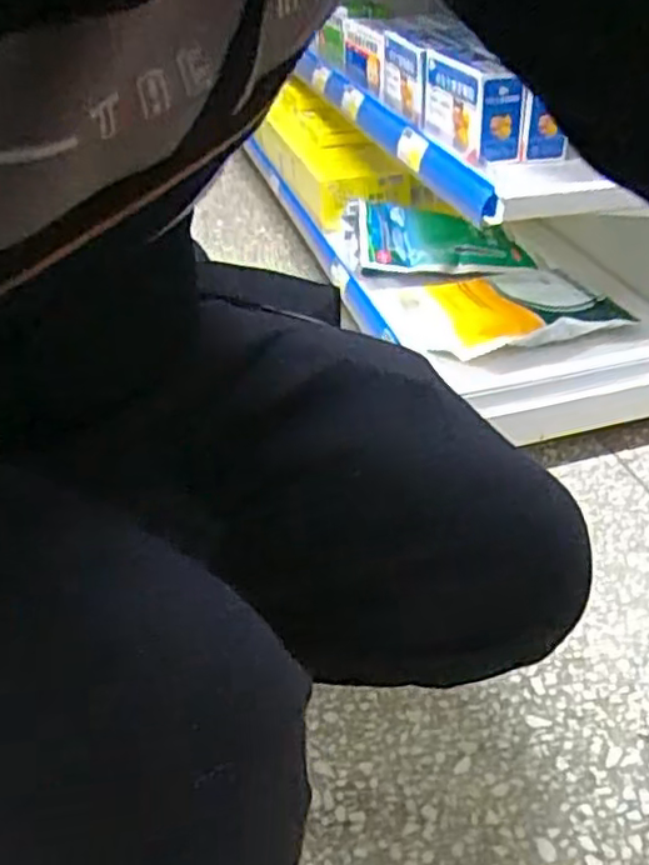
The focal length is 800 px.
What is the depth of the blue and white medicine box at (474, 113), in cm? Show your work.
Edges: (474, 52), (474, 164)
True size: about 11.7 cm
Apparent size = 164 - 52 = 112 px
Depth = focal length * true size / apparent size = 800 * 11.7 / 112 = 83.6 cm
